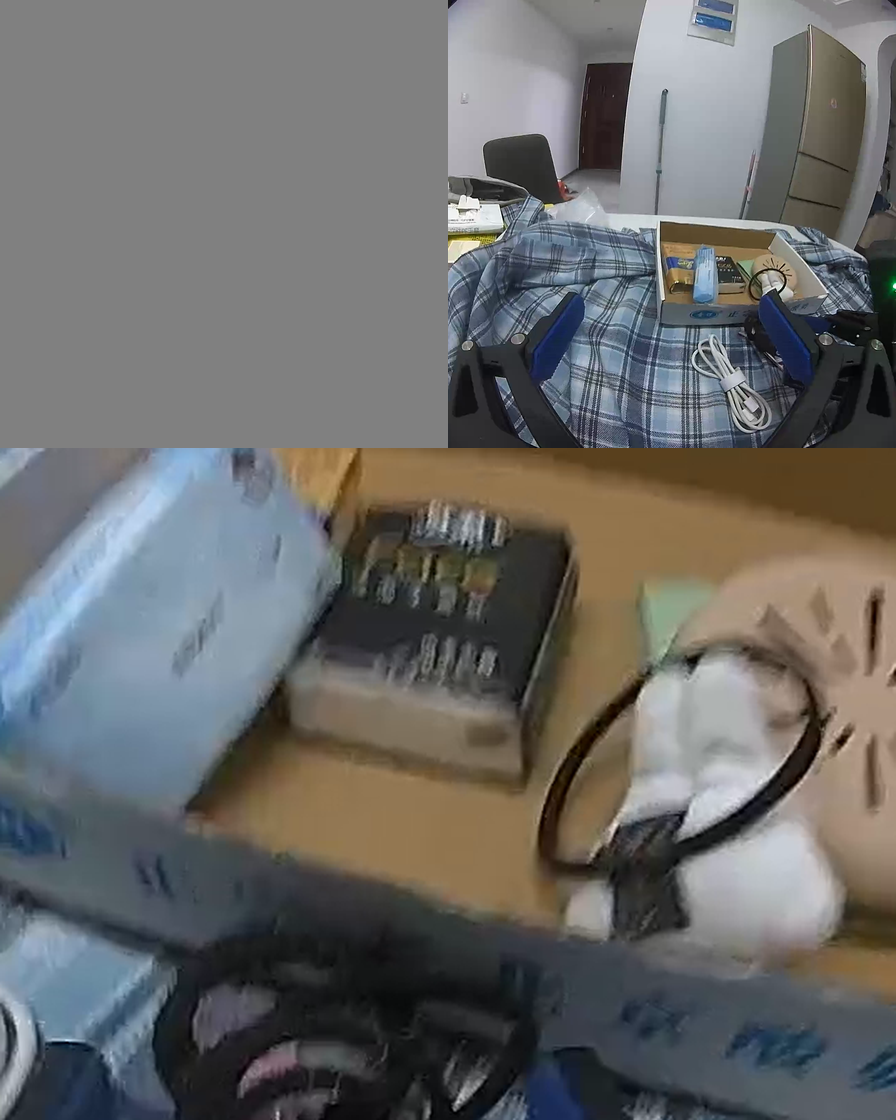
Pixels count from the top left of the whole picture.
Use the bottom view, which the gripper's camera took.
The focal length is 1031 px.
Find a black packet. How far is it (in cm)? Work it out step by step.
Position in the image: (447, 626)
Endpoints: (328, 606), (553, 666)
Apparent size = √((553 - 328)² + (666 - 606)²) = 233 px
True size ≈ 4.6 cm
Depth = focal length · true size / apparent size = 1031 · 4.6 / 233 = 20.4 cm
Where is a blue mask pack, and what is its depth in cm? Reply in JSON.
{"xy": [144, 626], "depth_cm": 17.1}
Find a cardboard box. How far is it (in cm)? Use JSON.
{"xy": [647, 1026], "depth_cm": 13.4}
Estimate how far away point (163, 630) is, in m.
0.17
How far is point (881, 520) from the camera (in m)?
0.24
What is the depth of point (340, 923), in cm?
14.3
